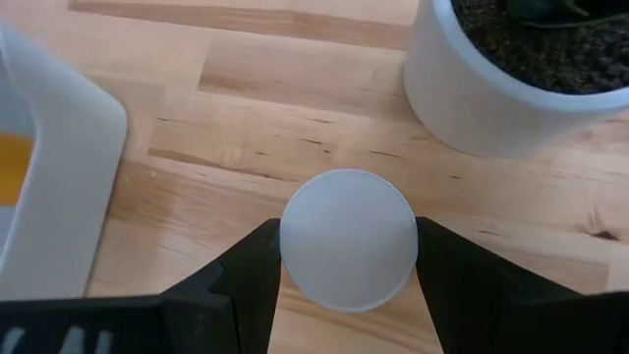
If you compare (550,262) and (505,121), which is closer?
(505,121)

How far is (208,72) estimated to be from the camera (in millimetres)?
203

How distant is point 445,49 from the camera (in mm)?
122

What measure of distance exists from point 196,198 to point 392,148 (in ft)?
0.39

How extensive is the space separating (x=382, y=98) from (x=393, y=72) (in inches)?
0.69

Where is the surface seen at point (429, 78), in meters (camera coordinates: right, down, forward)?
(0.050, -0.046, 0.146)

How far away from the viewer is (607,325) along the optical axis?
1.61 inches

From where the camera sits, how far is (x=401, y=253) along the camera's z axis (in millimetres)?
104

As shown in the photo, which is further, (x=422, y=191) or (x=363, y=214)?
(x=422, y=191)

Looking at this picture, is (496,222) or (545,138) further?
(496,222)

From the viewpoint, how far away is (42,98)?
0.14 metres

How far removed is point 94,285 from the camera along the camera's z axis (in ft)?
0.63

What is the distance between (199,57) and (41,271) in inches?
5.76

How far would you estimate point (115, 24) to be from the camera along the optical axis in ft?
0.71

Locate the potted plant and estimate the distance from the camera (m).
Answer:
(501, 80), 0.111 m

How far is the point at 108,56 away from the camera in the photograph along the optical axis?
21.4 centimetres

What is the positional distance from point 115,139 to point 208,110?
2.28 inches

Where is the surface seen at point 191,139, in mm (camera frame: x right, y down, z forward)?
(-81, -24, 198)
